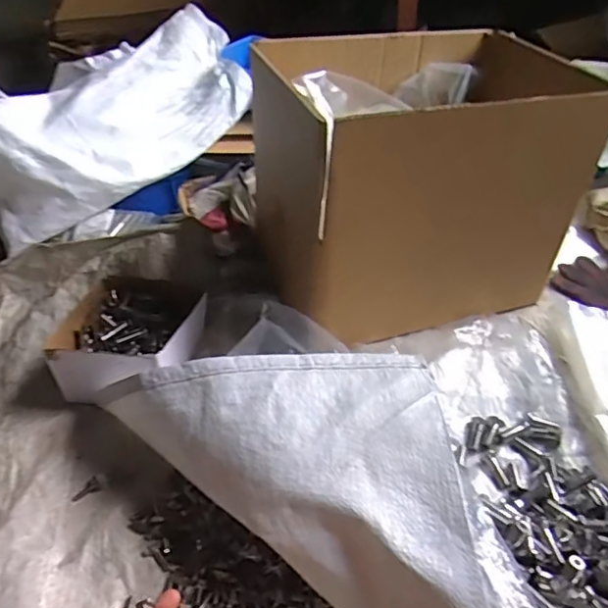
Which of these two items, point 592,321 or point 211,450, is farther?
point 592,321

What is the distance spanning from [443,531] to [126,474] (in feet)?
1.06

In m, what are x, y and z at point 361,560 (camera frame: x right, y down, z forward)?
(0.042, 0.190, 0.401)

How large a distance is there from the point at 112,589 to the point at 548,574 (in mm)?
375

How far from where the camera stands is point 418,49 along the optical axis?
0.67 metres

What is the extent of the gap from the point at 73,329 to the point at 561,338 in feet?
1.92

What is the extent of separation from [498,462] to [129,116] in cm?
72.1

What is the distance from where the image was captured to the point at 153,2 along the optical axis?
213.7 cm

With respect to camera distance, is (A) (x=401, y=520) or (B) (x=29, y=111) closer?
(A) (x=401, y=520)

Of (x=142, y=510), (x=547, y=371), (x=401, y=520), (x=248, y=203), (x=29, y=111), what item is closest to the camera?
(x=401, y=520)

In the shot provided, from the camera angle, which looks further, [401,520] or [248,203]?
[248,203]

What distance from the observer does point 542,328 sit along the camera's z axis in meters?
0.69

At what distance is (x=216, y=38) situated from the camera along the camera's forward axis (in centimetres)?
93.1

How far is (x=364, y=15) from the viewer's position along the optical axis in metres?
1.39

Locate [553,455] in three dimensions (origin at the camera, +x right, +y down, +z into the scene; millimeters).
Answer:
(256, 156, 556)

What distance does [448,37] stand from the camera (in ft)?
2.19

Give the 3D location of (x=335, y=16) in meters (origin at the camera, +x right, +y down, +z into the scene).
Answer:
(0.087, -0.785, 1.493)

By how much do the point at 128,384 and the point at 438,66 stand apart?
52.3 cm

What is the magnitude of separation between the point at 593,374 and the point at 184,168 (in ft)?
2.14

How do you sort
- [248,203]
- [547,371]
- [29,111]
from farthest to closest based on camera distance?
[29,111]
[248,203]
[547,371]

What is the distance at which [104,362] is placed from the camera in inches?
22.72

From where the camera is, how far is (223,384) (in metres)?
0.48

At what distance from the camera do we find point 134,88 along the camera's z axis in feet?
2.87
